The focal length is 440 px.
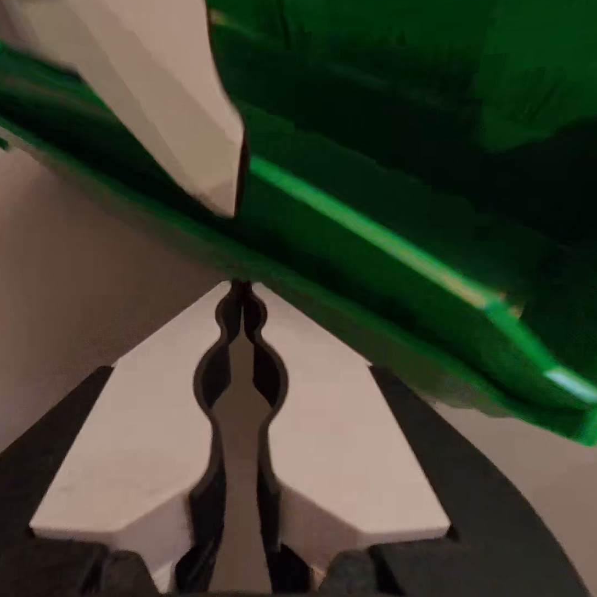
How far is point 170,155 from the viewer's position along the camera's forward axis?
0.307 feet

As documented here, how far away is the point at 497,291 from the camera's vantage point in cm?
19.3

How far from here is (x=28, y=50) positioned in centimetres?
9.4

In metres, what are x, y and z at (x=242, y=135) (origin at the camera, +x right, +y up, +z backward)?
(-0.013, 0.036, -0.099)

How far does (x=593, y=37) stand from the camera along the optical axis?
13.3cm

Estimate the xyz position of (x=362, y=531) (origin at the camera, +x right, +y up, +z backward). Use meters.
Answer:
(0.009, -0.034, -0.063)

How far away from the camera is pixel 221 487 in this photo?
0.261 feet

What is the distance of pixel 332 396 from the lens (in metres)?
0.088

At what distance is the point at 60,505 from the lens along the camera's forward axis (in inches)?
2.39

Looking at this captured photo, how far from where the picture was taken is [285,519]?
0.232ft

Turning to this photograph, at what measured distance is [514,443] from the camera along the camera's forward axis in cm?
22.5
